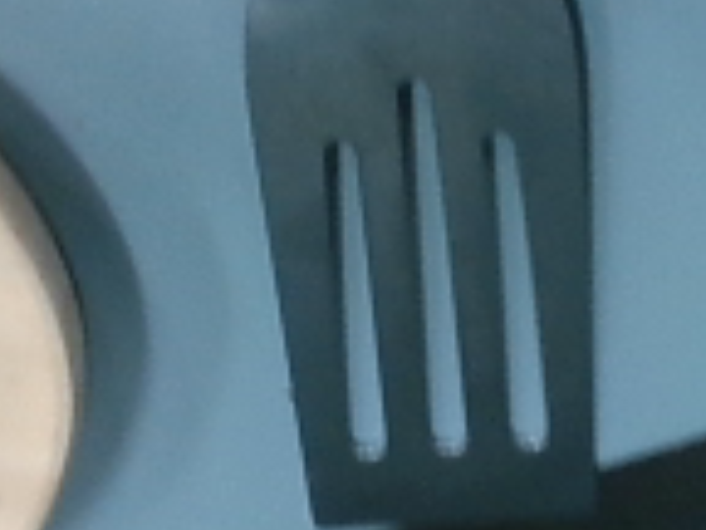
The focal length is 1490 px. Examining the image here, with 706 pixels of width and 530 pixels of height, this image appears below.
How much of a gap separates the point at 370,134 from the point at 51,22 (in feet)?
0.139

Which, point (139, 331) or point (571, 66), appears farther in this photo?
point (139, 331)

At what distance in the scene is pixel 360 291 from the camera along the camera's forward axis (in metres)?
0.207

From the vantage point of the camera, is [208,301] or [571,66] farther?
[208,301]

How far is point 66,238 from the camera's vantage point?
0.684 feet

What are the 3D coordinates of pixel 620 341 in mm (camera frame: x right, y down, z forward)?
(37, 11, 207)

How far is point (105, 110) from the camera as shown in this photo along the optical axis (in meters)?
0.199

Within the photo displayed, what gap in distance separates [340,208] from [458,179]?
1.7cm

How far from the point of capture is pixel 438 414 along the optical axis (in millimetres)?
215

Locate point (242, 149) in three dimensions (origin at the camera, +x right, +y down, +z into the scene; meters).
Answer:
(-0.014, -0.015, 0.200)

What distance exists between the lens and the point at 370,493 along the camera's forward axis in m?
0.221

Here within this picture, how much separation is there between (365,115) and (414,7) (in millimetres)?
16

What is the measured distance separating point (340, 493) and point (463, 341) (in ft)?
0.103

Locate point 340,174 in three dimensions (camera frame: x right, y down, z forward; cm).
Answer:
(-0.2, -1.2, 19.9)

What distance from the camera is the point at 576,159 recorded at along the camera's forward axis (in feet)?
0.631

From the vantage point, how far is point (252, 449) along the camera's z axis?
0.726 feet

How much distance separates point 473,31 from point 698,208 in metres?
0.040

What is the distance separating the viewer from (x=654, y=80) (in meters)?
0.190

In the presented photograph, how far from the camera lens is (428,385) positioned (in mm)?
213

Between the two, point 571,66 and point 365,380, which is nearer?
point 571,66
